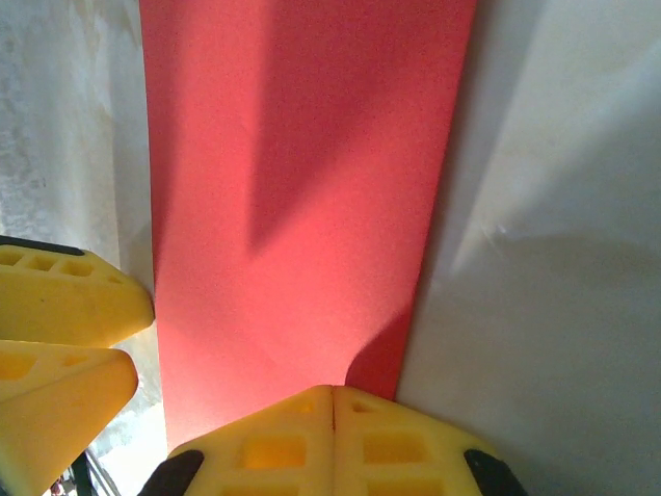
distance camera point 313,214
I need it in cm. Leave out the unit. 8.5
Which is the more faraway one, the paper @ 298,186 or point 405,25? paper @ 298,186
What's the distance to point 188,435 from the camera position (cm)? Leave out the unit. 15.8
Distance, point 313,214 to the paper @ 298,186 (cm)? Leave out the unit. 0.7
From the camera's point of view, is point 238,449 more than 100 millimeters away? No.
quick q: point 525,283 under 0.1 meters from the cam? Yes.
